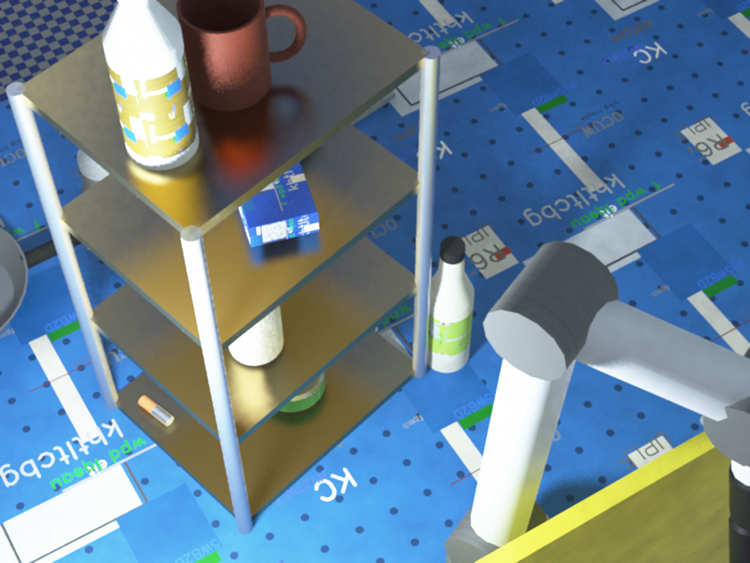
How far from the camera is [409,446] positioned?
5.727 ft

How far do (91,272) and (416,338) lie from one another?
0.48 m

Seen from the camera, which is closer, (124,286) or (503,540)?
(503,540)

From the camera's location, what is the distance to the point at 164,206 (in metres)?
1.24

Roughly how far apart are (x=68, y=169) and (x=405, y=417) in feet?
2.09

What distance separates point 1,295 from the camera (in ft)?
6.17

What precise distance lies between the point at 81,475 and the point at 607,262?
0.76 meters

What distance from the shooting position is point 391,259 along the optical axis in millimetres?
1668

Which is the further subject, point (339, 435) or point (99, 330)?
point (339, 435)

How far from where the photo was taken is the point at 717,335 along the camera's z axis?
1841 mm

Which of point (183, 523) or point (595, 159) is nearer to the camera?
point (183, 523)

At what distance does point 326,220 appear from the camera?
146.4 centimetres

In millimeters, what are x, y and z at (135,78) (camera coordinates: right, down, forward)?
(-200, -170, 1165)

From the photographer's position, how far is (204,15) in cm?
129.7

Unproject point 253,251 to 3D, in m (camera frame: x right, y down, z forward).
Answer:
(-0.126, -0.031, 1.440)

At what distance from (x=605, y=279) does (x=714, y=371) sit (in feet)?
0.42

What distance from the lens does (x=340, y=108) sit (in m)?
1.30

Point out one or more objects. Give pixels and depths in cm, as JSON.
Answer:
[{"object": "box", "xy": [280, 210], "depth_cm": 143.2}, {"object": "bottle", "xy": [450, 309], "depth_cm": 169.6}]
